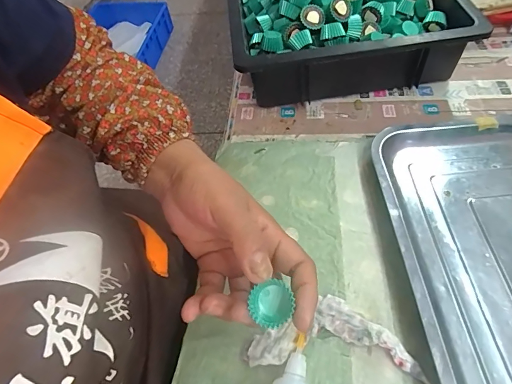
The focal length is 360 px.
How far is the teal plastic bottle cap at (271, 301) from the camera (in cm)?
25.2
